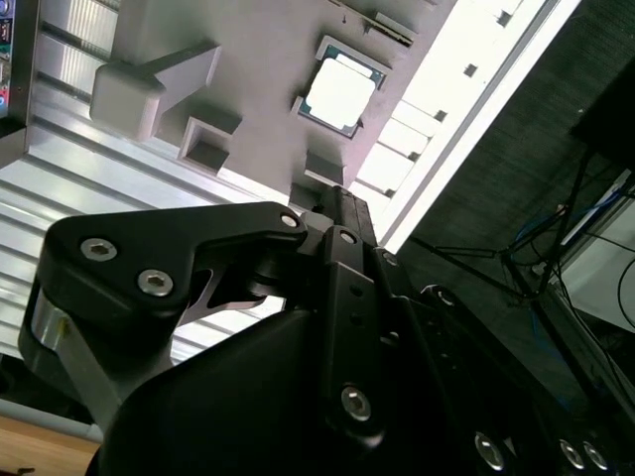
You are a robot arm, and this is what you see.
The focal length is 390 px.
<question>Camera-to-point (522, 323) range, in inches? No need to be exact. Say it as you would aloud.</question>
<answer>Sixty inches</answer>
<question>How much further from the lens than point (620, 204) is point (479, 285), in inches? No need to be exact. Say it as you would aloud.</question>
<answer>Twelve inches</answer>
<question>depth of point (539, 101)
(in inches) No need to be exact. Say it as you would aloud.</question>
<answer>Forty-four inches</answer>
